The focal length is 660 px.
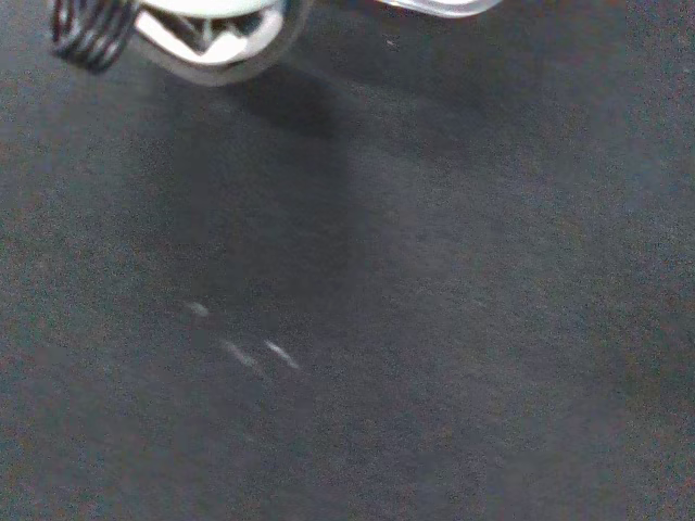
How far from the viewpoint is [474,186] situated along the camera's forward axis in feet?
0.389

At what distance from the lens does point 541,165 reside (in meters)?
0.122

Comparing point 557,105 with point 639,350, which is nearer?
point 639,350

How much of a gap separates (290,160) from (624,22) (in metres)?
0.082

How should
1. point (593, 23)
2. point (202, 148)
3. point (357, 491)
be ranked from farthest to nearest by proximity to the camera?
point (593, 23)
point (202, 148)
point (357, 491)

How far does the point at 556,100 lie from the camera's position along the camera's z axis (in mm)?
131

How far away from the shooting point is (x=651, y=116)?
13.1cm

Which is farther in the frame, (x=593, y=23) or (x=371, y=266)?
(x=593, y=23)

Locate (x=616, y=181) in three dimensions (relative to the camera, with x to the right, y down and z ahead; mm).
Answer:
(49, -15, 122)

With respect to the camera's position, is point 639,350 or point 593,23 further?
point 593,23

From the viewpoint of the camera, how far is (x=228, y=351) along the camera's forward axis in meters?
0.099

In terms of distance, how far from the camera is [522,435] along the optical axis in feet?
0.320

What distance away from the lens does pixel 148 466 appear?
90 millimetres

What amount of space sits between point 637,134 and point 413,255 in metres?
0.054

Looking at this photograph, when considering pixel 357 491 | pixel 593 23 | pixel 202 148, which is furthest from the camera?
pixel 593 23

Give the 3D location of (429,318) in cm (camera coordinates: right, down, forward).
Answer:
(1.2, 0.9, 10.5)

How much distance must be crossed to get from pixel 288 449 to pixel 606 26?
0.111 meters

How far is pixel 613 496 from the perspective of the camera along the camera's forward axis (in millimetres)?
95

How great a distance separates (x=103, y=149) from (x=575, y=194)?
0.083 meters

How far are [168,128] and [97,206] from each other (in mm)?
19

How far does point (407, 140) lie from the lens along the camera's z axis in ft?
0.400

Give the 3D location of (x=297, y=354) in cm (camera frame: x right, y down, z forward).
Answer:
(-0.8, 1.4, 10.0)
